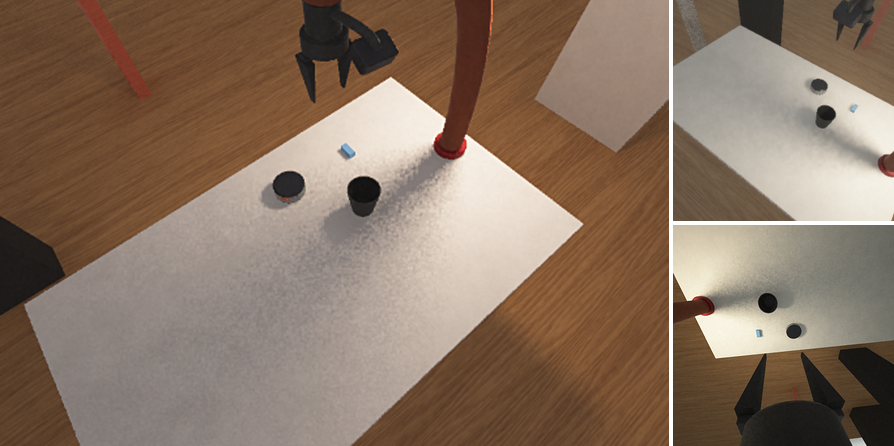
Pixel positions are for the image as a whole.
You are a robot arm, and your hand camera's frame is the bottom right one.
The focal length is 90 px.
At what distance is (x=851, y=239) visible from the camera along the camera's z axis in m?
0.38

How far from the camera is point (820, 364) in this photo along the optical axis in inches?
61.05

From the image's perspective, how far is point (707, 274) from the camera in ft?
1.31

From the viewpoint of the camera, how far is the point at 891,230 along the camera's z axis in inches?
14.80

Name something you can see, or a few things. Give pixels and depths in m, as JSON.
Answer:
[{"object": "cup", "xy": [767, 303], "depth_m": 0.461}, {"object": "can", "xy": [793, 331], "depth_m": 0.501}, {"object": "block", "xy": [758, 333], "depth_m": 0.512}]

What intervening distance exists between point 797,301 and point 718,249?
1.276 ft

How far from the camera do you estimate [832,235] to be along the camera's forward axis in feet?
1.22

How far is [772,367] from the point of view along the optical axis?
4.980 ft

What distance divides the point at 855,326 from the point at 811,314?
0.952ft

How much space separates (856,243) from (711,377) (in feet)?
7.15

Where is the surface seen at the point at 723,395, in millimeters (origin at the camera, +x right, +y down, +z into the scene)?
(-1131, 1124, 1729)

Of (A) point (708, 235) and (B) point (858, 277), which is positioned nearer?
(A) point (708, 235)

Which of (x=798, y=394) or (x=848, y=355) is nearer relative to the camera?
(x=848, y=355)

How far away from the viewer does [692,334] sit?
47.01 inches

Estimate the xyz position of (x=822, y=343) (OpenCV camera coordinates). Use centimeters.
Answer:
(24.9, 4.9, 58.8)

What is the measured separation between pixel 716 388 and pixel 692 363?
60.2cm

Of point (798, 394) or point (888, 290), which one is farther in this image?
point (798, 394)

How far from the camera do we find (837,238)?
0.38 meters
